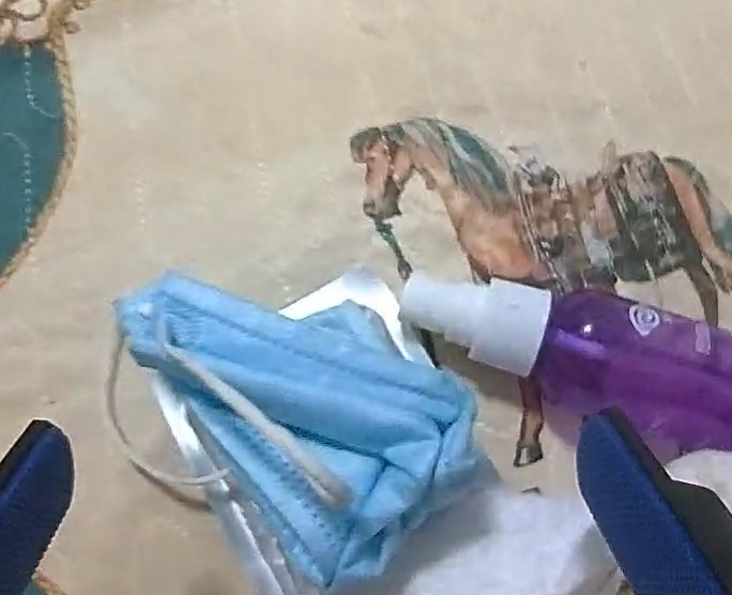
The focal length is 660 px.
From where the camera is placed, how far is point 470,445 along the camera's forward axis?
0.133 m

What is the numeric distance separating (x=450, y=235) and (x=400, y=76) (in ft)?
0.187

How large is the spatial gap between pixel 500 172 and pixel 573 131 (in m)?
0.030

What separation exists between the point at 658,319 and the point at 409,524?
0.257ft

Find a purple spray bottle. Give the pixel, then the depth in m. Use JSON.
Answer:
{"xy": [647, 362], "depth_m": 0.151}

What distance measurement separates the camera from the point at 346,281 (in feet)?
0.605

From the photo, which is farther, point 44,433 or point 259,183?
point 259,183

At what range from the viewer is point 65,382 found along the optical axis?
0.172m

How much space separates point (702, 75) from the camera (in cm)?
20.6

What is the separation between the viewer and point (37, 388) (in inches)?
6.73

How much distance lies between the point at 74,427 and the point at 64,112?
0.105 metres

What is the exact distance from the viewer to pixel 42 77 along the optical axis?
0.661 ft

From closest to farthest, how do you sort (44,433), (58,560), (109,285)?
(44,433)
(58,560)
(109,285)

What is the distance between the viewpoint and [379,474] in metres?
0.132

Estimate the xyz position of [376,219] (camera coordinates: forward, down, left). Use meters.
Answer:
(0.190, -0.022, -0.003)

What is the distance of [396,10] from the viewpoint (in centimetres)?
21.1

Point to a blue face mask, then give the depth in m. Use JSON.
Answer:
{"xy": [305, 394], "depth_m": 0.132}

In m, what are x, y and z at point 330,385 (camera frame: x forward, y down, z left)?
(0.133, 0.018, 0.007)

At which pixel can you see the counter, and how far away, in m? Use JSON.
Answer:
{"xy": [219, 137], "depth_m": 0.197}

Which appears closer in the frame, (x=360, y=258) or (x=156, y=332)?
(x=156, y=332)
